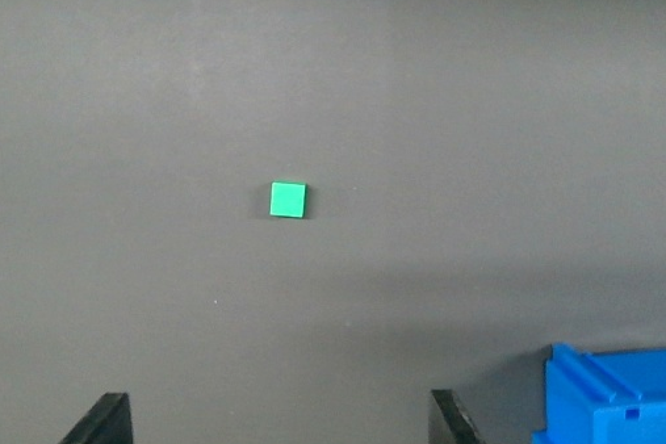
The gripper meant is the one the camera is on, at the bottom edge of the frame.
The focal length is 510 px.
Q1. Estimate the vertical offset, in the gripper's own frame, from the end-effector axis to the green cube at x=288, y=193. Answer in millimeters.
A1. up: 70 mm

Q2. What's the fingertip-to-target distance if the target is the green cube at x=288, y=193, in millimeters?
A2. 400 mm

